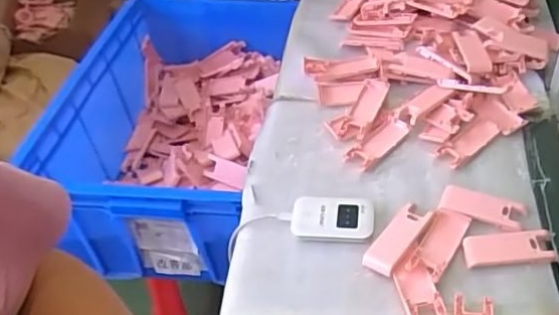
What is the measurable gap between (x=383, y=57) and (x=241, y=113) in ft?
1.198

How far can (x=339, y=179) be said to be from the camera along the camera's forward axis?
721 millimetres

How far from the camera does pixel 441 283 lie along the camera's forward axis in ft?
1.944

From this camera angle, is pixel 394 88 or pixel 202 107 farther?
pixel 202 107

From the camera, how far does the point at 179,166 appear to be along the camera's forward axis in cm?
100.1

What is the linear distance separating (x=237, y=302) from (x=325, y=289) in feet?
0.304

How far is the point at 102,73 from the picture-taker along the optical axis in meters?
1.091

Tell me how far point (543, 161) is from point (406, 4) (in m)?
0.371

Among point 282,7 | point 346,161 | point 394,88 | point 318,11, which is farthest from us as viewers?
point 282,7

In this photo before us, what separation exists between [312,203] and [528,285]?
0.264 m

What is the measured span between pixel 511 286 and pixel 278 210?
283 millimetres

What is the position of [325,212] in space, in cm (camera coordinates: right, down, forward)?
(5.5, 6.5, 67.0)

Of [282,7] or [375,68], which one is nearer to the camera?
[375,68]

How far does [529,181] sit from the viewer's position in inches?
26.77

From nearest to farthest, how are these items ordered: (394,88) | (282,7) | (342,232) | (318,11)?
(342,232) < (394,88) < (318,11) < (282,7)

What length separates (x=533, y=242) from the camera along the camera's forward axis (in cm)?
60.7

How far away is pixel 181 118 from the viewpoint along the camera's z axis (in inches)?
47.08

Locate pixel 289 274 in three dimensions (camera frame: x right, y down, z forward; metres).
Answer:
(0.012, 0.129, 0.635)

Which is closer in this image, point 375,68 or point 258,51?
point 375,68

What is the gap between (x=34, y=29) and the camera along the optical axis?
206.0 centimetres

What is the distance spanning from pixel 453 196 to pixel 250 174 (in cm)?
26.1

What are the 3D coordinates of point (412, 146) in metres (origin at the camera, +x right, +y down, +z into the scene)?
(0.180, -0.015, 0.749)

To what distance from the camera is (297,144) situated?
0.779 m
